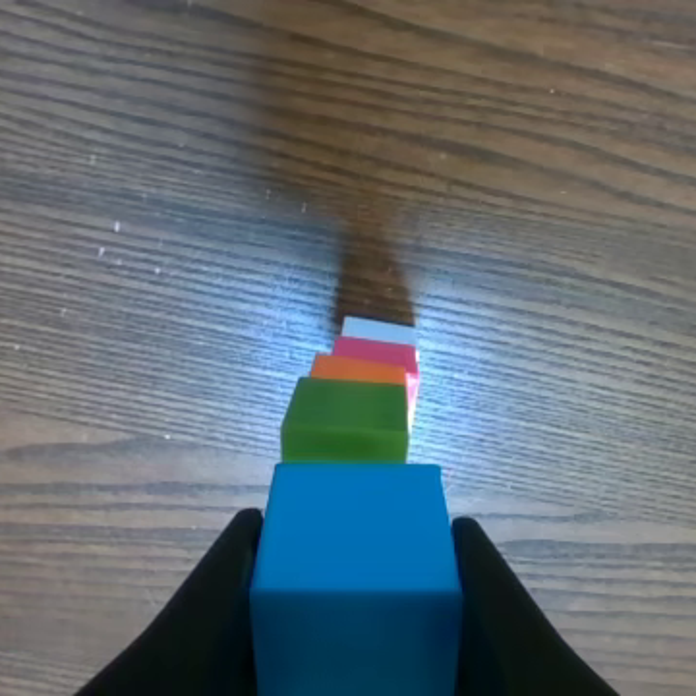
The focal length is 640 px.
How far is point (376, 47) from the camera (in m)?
0.199
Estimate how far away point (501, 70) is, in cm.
19.9
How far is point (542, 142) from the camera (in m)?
0.205
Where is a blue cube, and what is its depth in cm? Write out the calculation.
Location: (354, 586)
Endpoints: (252, 580), (459, 580)
Size in the image = 459 - 252 = 207 px
Real size ≈ 2.5 cm
Depth = focal length × real size / size in the image = 640 × 2.5 / 207 = 7.7 cm
